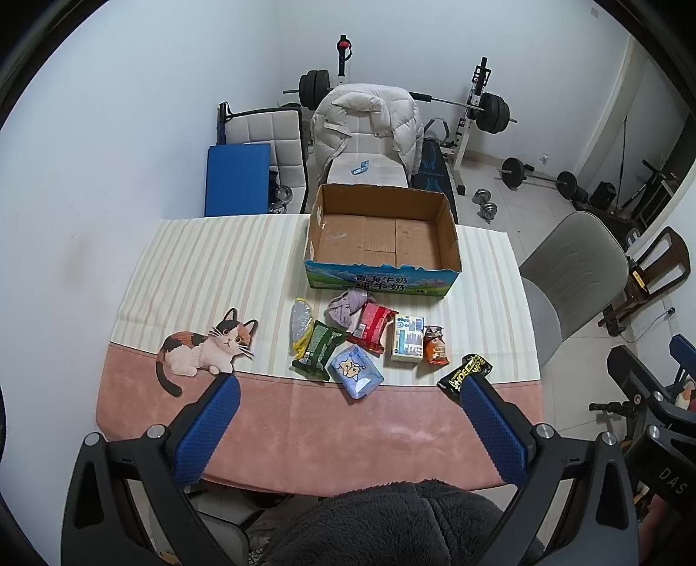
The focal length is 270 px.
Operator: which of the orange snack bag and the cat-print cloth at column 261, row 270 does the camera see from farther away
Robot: the cat-print cloth
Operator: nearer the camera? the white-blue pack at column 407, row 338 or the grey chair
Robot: the white-blue pack
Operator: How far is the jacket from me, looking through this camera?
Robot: about 43.9 in
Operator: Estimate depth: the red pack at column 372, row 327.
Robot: about 21.1 in
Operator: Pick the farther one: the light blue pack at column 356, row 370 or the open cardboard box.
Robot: the open cardboard box
